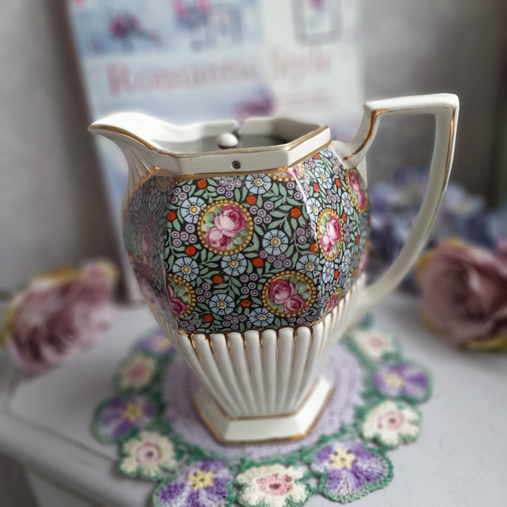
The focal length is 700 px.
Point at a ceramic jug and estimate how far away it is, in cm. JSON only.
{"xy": [261, 251], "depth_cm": 34.6}
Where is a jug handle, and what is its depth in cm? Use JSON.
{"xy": [434, 184], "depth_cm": 38.8}
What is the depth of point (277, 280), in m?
0.352
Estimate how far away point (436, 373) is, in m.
0.472
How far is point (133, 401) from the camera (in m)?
0.467
